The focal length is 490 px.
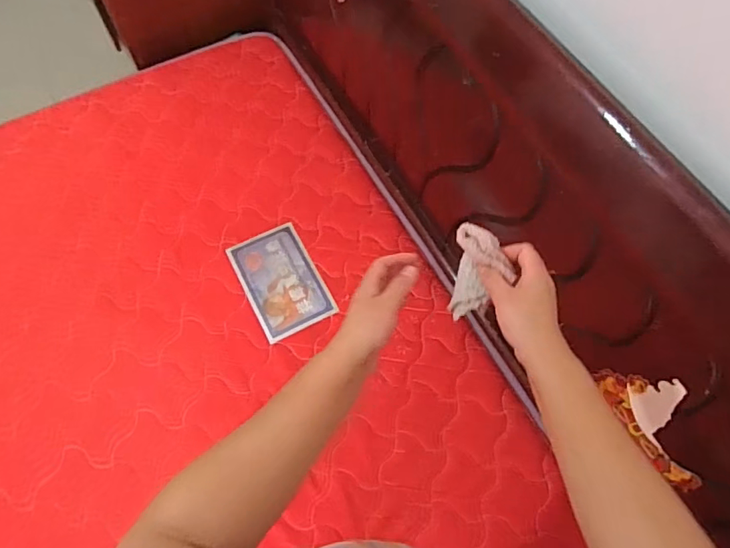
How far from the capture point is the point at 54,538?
95.0 cm

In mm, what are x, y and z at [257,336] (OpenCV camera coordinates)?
(-243, 141, 1105)

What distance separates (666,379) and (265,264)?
0.84 meters

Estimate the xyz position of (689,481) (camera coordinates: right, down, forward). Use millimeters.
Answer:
(477, 305, 721)

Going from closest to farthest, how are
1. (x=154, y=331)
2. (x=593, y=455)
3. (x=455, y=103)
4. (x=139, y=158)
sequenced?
(x=593, y=455), (x=455, y=103), (x=154, y=331), (x=139, y=158)

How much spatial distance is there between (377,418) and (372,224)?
471mm

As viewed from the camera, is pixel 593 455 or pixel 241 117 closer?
pixel 593 455

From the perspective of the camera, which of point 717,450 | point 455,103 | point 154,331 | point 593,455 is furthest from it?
point 154,331

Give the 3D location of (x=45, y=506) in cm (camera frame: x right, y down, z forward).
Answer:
(-62.5, 45.5, 96.1)

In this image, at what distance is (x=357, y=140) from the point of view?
51.20 inches

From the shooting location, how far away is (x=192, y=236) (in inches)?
47.73

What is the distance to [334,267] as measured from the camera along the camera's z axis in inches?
46.50

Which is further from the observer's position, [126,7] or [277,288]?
[126,7]

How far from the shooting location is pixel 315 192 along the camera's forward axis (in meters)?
1.28

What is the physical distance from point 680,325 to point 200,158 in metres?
1.16

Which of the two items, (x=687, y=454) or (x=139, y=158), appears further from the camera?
(x=139, y=158)

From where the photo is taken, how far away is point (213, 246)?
47.26 inches

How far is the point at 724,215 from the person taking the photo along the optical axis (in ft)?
1.97

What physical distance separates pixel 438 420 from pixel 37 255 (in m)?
1.03

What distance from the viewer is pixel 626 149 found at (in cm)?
66.7

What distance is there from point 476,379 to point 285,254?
0.53 m

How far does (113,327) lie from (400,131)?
782 millimetres

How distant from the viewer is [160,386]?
1054mm
